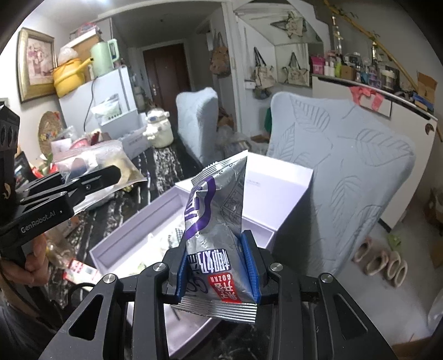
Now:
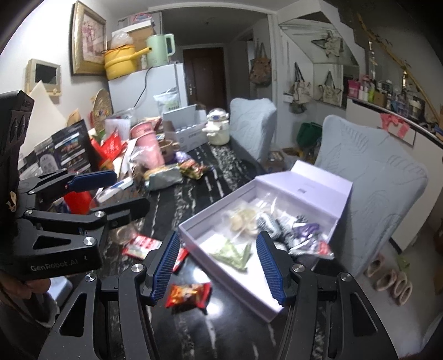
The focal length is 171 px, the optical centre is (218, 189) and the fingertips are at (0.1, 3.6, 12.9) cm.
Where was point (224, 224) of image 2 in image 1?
[141, 244]
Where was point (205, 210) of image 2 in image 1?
[115, 231]
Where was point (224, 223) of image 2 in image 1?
[142, 242]
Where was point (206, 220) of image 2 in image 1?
[120, 242]
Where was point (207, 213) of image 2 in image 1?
[120, 233]
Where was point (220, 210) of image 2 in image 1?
[135, 229]
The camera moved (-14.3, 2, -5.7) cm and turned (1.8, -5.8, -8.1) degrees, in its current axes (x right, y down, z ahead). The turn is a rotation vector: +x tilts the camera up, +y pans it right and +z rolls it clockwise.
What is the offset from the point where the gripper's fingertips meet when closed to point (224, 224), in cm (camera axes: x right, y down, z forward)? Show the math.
In image 1: (141, 244)
Lens distortion: too large to triangulate
Depth by eye ≈ 35.5 cm
Right of the camera ≈ 1.4 cm
Down from the camera ≈ 7.5 cm
Offset = (right, down, depth) − fingertips = (1.4, 7.5, 35.5) − (0.1, 3.6, 12.9) = (1.3, 3.9, 22.6) cm
Between the fingers? no
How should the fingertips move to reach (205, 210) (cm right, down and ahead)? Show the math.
In image 1: (115, 231)
Lens distortion: too large to triangulate
Depth by eye ≈ 33.1 cm
Right of the camera = (x − centre x) × depth ÷ focal length = (205 − 218) × 33.1 ÷ 171 = -2.5 cm
Down from the camera = (y − centre y) × depth ÷ focal length = (210 − 189) × 33.1 ÷ 171 = 4.1 cm
Offset = (right, down, depth) − fingertips = (-2.5, 4.1, 33.1) − (0.1, 3.6, 12.9) = (-2.6, 0.5, 20.2) cm
Between the fingers? no
